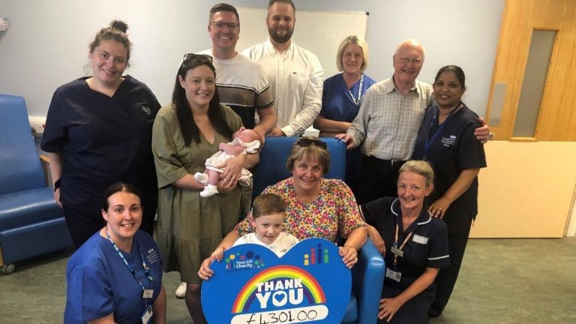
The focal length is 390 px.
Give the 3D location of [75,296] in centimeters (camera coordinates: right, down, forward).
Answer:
(-81, 51, 147)

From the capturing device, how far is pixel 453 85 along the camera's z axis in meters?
1.99

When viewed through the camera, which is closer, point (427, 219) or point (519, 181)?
point (427, 219)

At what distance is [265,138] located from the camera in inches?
83.5

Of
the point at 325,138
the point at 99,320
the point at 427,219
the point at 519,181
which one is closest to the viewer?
the point at 99,320

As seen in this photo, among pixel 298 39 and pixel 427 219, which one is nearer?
pixel 427 219

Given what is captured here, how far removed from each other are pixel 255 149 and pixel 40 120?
2659 mm

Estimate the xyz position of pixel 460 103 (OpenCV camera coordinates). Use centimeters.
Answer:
(92, -31, 206)

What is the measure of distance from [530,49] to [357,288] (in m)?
2.74

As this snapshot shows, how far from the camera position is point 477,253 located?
129 inches

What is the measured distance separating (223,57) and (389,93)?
0.96m

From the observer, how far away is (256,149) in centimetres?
183

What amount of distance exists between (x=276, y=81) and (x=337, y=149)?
0.59m

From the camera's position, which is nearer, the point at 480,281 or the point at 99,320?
the point at 99,320

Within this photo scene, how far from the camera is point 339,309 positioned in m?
1.59

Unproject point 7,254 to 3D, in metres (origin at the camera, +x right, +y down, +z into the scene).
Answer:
(-1.92, 0.63, 2.64)

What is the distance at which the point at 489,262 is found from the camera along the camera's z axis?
3.12 metres

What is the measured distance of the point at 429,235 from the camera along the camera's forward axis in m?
1.85

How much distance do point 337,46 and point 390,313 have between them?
7.87 feet

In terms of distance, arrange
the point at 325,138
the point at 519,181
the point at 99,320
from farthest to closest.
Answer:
the point at 519,181 → the point at 325,138 → the point at 99,320

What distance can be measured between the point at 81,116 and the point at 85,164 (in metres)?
0.22

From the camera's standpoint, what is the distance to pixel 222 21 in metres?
2.01

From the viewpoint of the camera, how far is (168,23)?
3.34m
